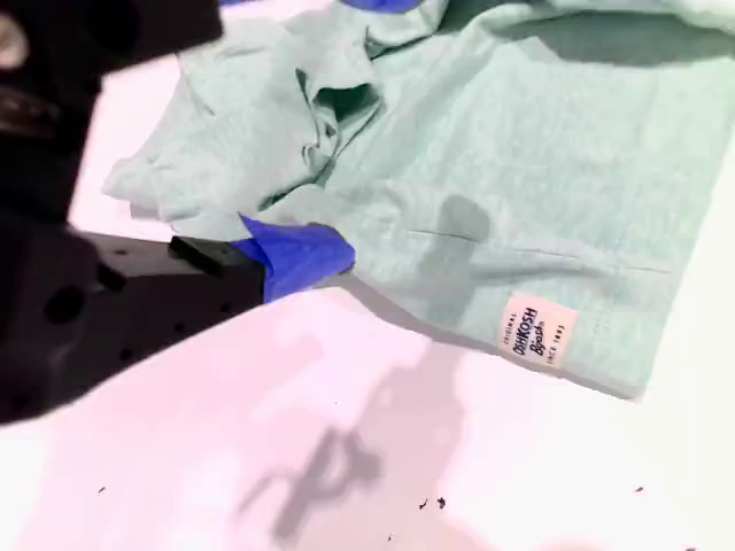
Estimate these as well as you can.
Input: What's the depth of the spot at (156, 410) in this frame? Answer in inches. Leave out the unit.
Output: 9.4
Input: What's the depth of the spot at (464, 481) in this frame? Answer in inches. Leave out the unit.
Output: 6.3
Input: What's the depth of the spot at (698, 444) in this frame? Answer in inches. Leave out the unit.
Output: 5.2
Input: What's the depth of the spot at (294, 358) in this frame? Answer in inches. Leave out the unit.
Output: 8.0
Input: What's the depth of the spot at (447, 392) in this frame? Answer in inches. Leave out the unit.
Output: 6.6
